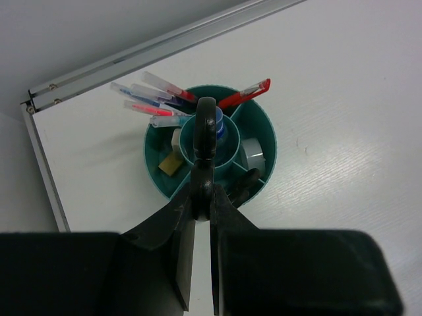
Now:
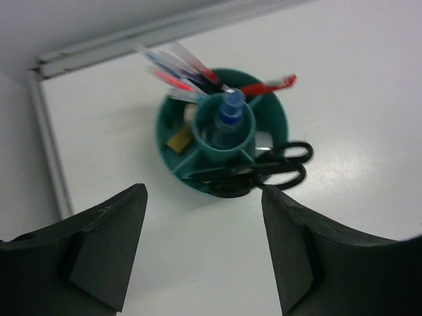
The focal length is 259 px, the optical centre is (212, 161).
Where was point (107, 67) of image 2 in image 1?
[95, 94]
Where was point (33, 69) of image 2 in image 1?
[25, 102]
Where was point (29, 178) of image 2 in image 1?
[29, 209]
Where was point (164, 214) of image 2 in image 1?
hidden
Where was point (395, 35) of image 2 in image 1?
[376, 31]
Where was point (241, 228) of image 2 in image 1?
hidden
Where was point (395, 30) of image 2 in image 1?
[376, 26]
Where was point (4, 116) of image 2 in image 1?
[0, 151]
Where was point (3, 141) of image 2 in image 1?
[1, 177]
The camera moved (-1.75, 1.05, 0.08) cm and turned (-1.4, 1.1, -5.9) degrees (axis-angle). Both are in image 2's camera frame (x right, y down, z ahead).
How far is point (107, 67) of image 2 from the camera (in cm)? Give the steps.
Match in image 1: (95, 94)
Lens distortion: small
With the camera's turn undone = (95, 94) rotated by (1.4, -1.1, 5.9) degrees = (96, 74)
Parallax in x = 96 - 107 = -11 px
Pixels from centre = 96 - 212 = -116 px
Depth = (focal length * move right - pixels from centre * move ahead) / parallax = (259 * (-1.75) - (-116) * 0.08) / (-11) = (-453.25 - (-9.28)) / (-11) = -443.97 / (-11) = 40.4 cm
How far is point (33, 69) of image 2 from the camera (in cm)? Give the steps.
Match in image 1: (25, 102)
Lens distortion: small
With the camera's turn undone = (25, 102) rotated by (1.4, -1.1, 5.9) degrees = (24, 75)
Parallax in x = 24 - 33 = -9 px, too small to triangulate
Estimated depth: about 44.2 cm
